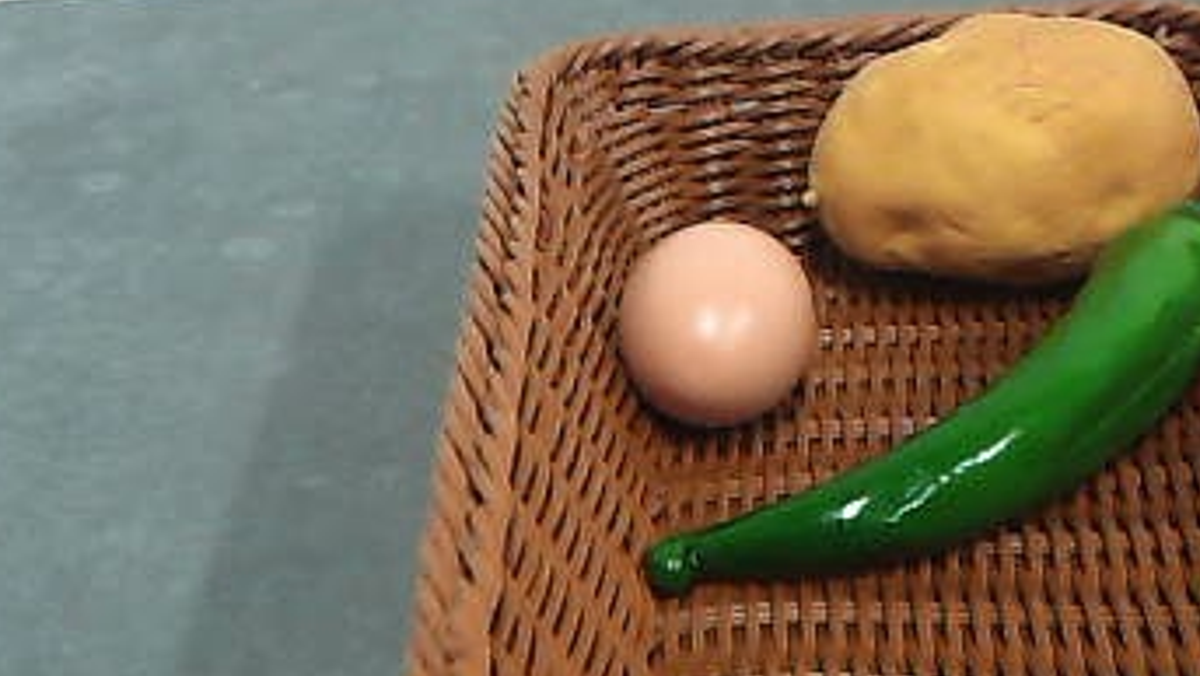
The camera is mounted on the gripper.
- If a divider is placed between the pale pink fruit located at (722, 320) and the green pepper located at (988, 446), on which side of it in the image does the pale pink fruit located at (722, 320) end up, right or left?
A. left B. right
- A
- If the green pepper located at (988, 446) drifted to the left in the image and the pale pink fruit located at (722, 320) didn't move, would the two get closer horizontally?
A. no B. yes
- B
